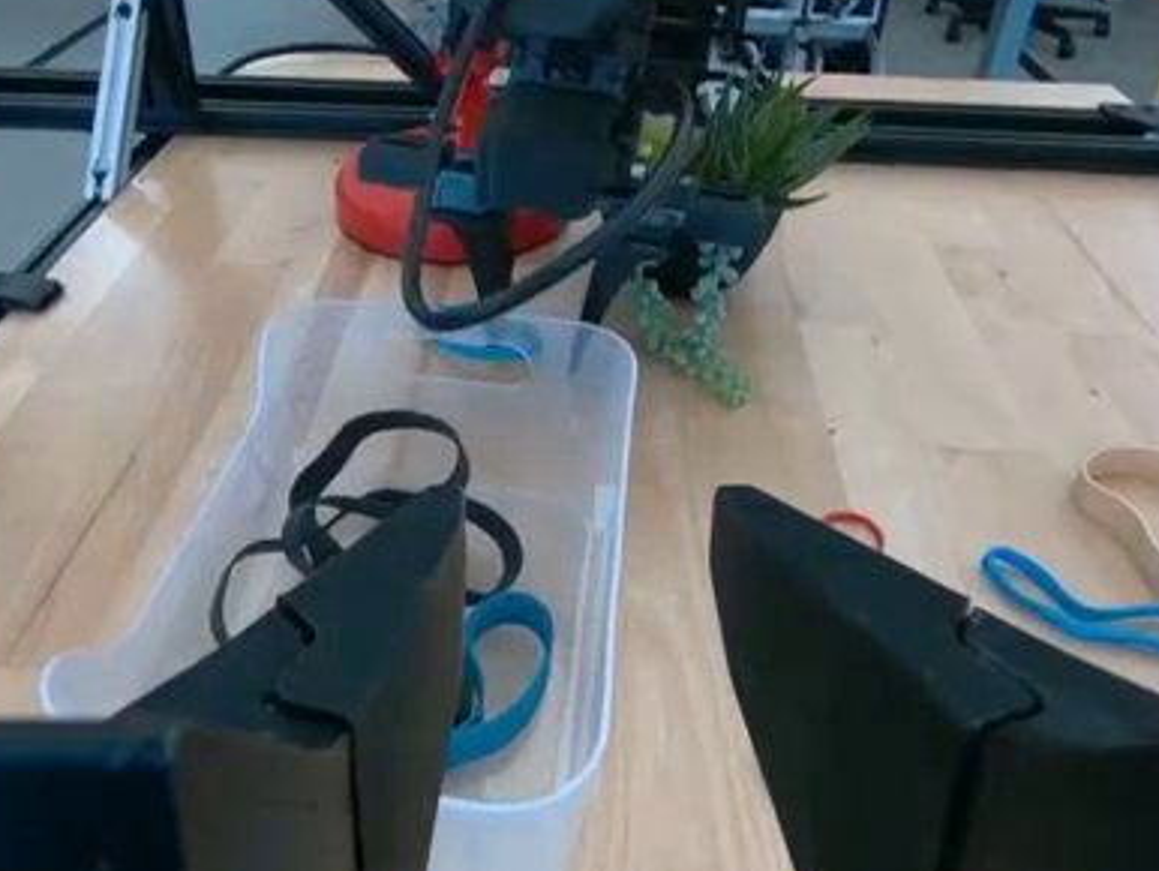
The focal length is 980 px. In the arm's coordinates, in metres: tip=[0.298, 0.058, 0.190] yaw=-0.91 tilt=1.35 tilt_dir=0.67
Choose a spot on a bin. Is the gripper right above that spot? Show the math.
Bin: pixel (535, 409)
Spot straight below the gripper: below the picture
Error right in the picture ≈ 0.004 m
Error up in the picture ≈ 0.283 m
Picture right, in the arm's axes = (cos(yaw), sin(yaw)) = (cos(-0.91), sin(-0.91)) = (0.614, -0.790)
Picture up, in the arm's axes = (-sin(yaw), cos(yaw)) = (0.790, 0.614)
Move = error right * picture right + error up * picture up = 0.004 * (0.614, -0.790) + 0.283 * (0.790, 0.614) = (0.226, 0.171) m
Target = tip + move = (0.298, 0.058) + (0.226, 0.171) = (0.524, 0.229) m
Length of the move = sqrt(0.226^2 + 0.171^2) = 0.283 m
Lined up (within 0.02 m)? 0.283 >= 0.02, so no
